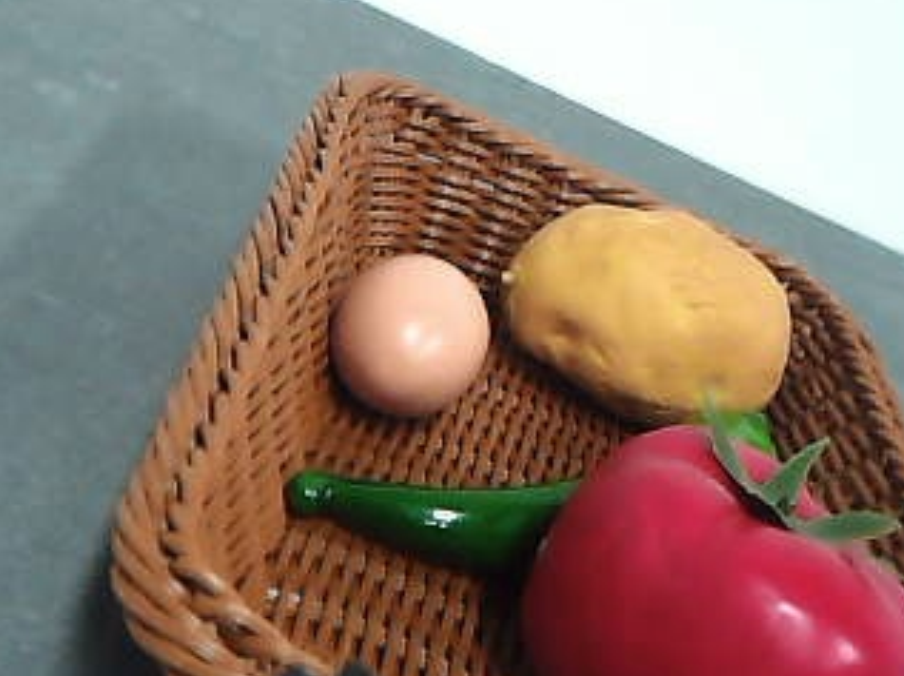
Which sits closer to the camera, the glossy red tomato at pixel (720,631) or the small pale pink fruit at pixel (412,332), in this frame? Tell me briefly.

The glossy red tomato, I think.

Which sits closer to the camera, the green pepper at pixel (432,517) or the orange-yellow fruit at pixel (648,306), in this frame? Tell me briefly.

The green pepper, I think.

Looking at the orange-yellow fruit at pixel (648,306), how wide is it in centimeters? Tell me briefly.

Just about 8.8 centimetres.

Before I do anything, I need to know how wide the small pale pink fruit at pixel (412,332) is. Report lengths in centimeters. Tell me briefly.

Something like 4.1 centimetres.

